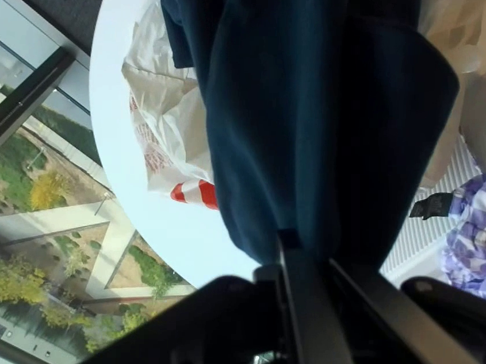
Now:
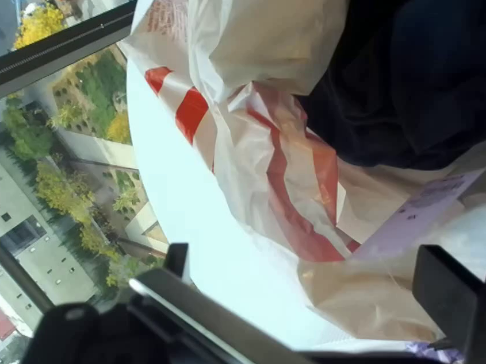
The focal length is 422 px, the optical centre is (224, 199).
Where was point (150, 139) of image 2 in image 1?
[117, 187]
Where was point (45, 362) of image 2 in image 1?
on the gripper
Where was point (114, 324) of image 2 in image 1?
on the gripper
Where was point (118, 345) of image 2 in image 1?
on the gripper
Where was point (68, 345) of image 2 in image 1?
on the gripper
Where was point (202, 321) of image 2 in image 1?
on the gripper
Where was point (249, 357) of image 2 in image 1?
on the gripper
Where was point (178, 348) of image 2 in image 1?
on the gripper
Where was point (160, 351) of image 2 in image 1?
on the gripper
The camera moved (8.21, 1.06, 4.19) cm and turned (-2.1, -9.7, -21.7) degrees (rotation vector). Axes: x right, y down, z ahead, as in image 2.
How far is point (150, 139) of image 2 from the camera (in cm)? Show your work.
In image 1: (117, 187)
Lens distortion: small
Without the rotation = (117, 187) rotated by (2.1, 9.7, 21.7) degrees = (203, 148)
Shift in x = 203 − 150 = 53 px
Pixels from centre = 203 − 224 = -21 px
Depth = (focal length × move right − pixels from centre × move ahead) / shift = (422 × 8.21 − (-21) × 4.19) / 53 = (3464.62 − (-87.99)) / 53 = 3552.61 / 53 = 67.0 cm
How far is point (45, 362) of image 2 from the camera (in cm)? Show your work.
In image 1: it moves with the camera, so can't triangulate
Estimated depth ≈ 8.6 cm
